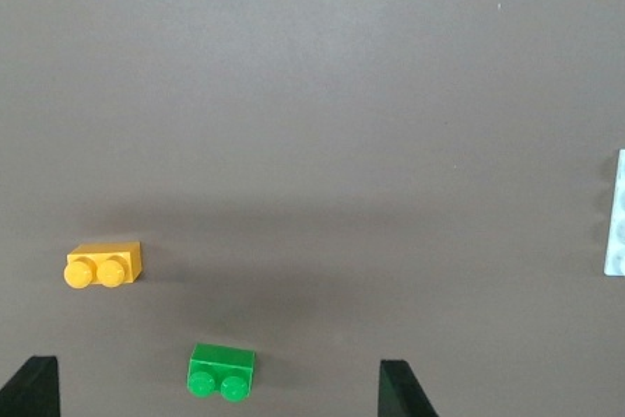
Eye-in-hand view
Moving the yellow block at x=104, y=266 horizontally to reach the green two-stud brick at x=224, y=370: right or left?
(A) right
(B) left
(A) right
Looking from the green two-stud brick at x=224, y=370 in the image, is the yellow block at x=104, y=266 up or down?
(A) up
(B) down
(A) up
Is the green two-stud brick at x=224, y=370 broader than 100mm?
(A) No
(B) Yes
(A) No
